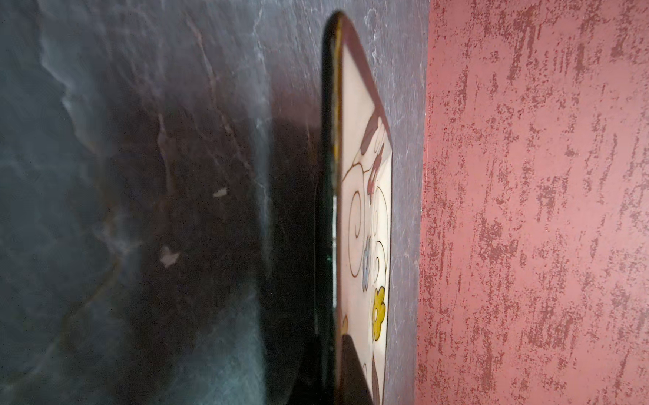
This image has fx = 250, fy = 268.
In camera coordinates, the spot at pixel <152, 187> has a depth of 0.08 metres.
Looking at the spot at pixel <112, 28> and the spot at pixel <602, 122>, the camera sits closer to the spot at pixel <112, 28>.
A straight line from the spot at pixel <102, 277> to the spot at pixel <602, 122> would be 0.48 metres long.
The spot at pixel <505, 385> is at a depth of 0.43 metres.
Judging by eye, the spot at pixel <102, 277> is 0.07 metres from the camera.
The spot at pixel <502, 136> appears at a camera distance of 0.36 metres.
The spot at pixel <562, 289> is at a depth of 0.36 metres.
